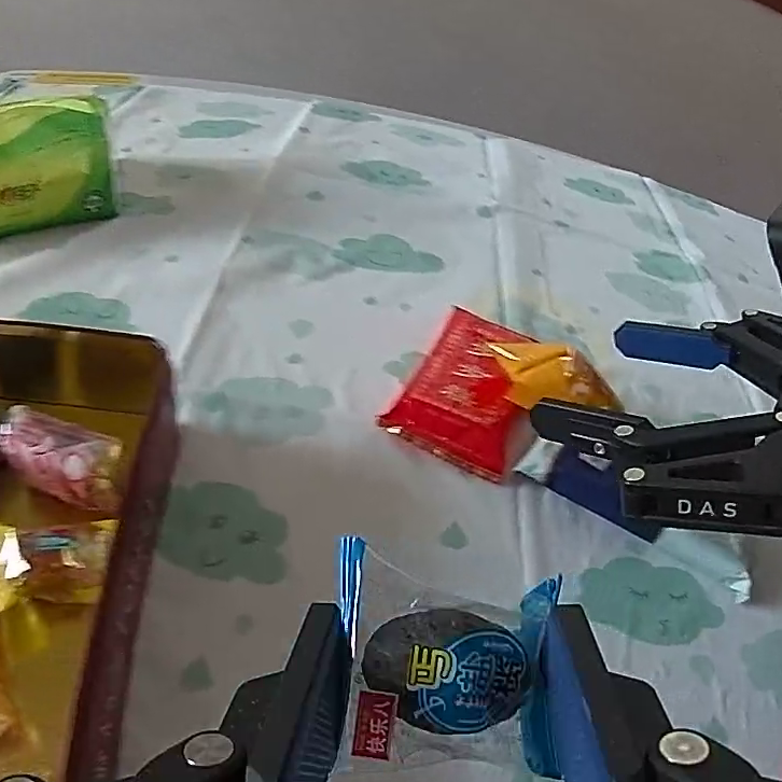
If this image were displayed normally, would the green tissue pack show up on the left or right half?
left

Moving the green tissue pack which way, left or right, would make it more off-centre in the picture?
left

Scanning the photo bottom row first and moving up, which gets encountered later, the green tissue pack or the red packet near (455, 410)?
the green tissue pack

Suppose a depth sensor's output is colored so far things are bright and near things are dark. Which of the blue-ended dark snack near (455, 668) or the red packet near (455, 410) shows up brighter?
the red packet

Would the green tissue pack fit inside a box that only just holds the blue-ended dark snack?
no

